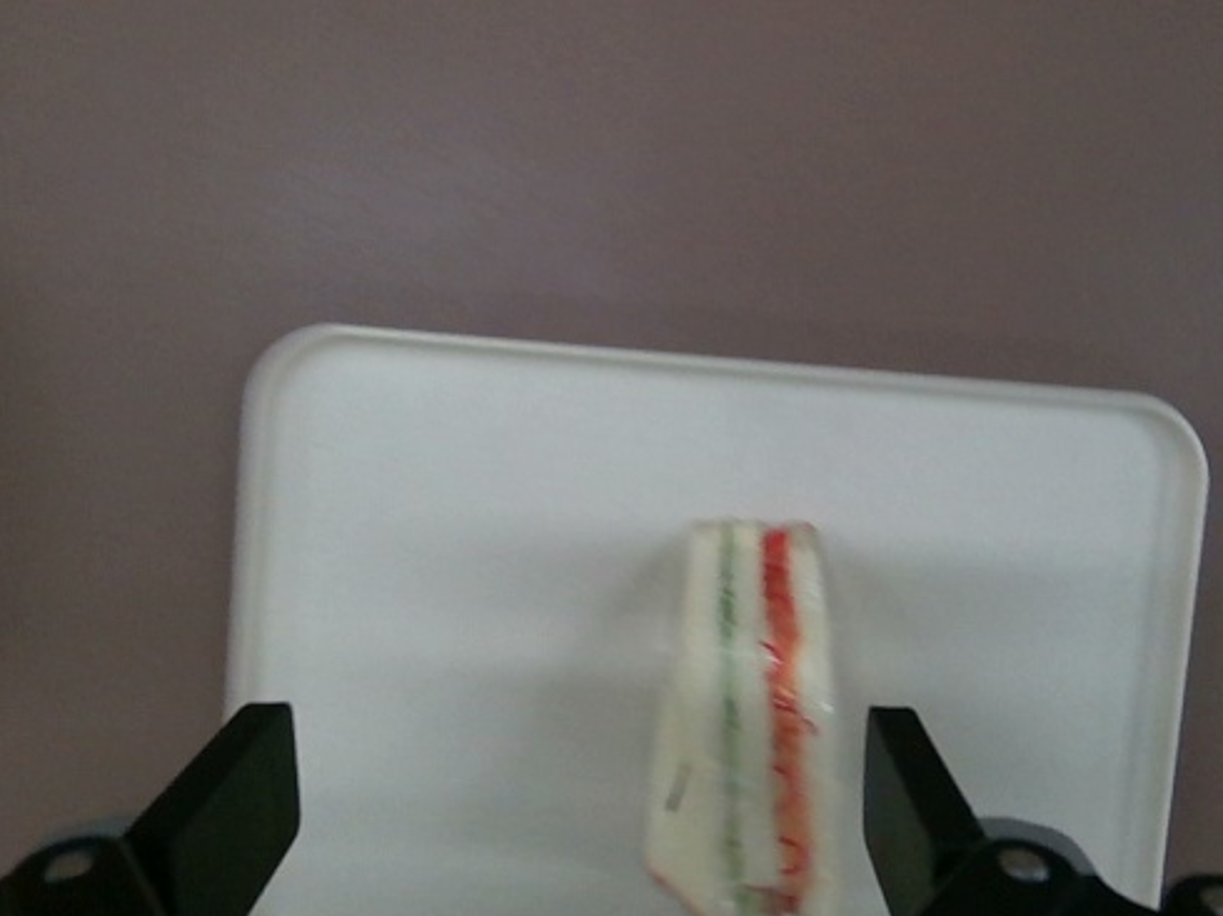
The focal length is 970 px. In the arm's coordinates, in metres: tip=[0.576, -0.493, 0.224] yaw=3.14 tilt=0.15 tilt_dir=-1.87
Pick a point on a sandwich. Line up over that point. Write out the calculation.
Sandwich: at (745, 727)
Spot straight below the gripper: (602, 531)
Error right in the picture ≈ 0.048 m
Error up in the picture ≈ -0.062 m
Picture right, in the arm's axes = (cos(yaw), sin(yaw)) = (cos(3.14), sin(3.14)) = (-1.000, 0.002)
Picture up, in the arm's axes = (-sin(yaw), cos(yaw)) = (-0.002, -1.000)
Move = error right · picture right + error up · picture up = 0.048 · (-1.000, 0.002) + (-0.062) · (-0.002, -1.000) = (-0.048, 0.062) m
Target = tip + move = (0.576, -0.493) + (-0.048, 0.062) = (0.528, -0.431) m
Length of the move = √((-0.048)² + 0.062²) = 0.078 m
Lined up already (within 0.02 m)? 0.078 ≥ 0.02, so no
